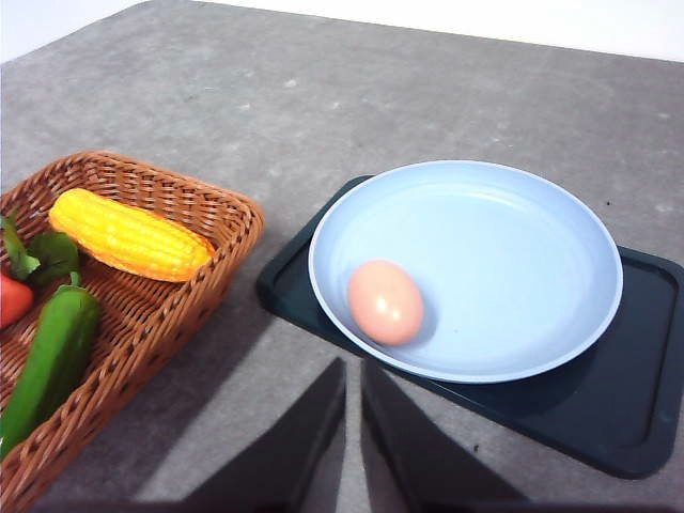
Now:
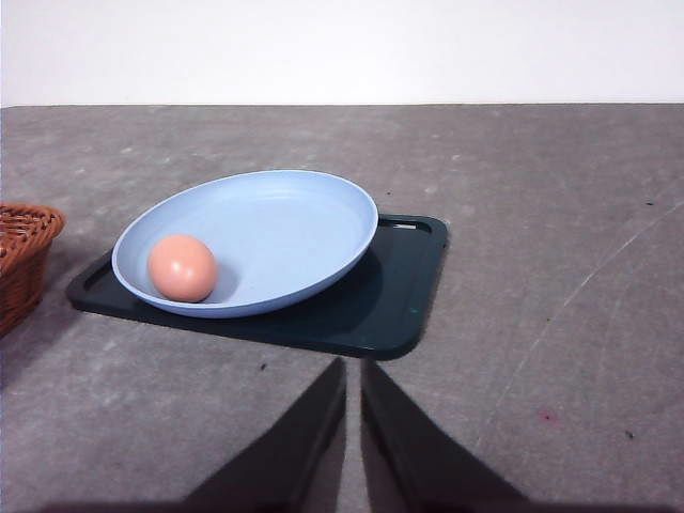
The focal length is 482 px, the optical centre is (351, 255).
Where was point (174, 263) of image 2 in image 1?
[380, 299]
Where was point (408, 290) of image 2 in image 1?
[650, 376]
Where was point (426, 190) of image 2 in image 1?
[659, 208]
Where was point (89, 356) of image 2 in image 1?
[286, 381]
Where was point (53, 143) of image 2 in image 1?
[214, 61]
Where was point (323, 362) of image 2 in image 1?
[547, 462]
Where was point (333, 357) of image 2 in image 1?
[559, 456]
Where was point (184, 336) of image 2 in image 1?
hidden
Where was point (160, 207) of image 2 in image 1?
[349, 197]
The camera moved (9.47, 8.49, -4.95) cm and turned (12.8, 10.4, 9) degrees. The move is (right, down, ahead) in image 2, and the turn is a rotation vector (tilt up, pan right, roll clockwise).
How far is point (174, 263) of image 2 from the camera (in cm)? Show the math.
Same point in image 1: (380, 299)
Lens distortion: small
Corrected for the turn = (380, 299) rotated by (-12.8, -10.4, -9) degrees = (307, 414)
Parallax in y = 414 - 263 = 151 px
Pixels from centre = 414 - 255 = 159 px
Depth = (focal length * move down - pixels from centre * move ahead) / parallax = (482 * 8.49 - 159 * (-4.95)) / 151 = (4092.18 - (-787.05)) / 151 = 4879.23 / 151 = 32.3 cm
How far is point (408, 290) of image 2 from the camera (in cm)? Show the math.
Same point in image 1: (650, 376)
Lens distortion: small
Corrected for the turn = (650, 376) rotated by (-12.8, -10.4, -9) degrees = (578, 439)
Parallax in x = 578 - 408 = 170 px
Pixels from centre = 578 - 351 = 227 px
Depth = (focal length * move right - pixels from centre * move ahead) / parallax = (482 * 9.47 - 227 * (-4.95)) / 170 = (4564.54 - (-1123.65)) / 170 = 5688.19 / 170 = 33.5 cm
